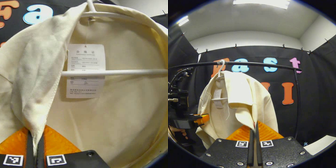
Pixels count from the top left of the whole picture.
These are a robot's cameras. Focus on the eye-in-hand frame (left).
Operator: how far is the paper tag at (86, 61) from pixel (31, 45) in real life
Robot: about 7.2 cm
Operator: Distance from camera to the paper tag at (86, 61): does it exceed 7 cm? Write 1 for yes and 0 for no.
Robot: 1
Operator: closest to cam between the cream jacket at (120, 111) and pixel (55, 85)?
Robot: pixel (55, 85)
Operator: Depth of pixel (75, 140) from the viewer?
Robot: about 15.0 cm
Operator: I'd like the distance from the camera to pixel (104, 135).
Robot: about 16.0 cm
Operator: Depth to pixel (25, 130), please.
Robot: about 10.5 cm
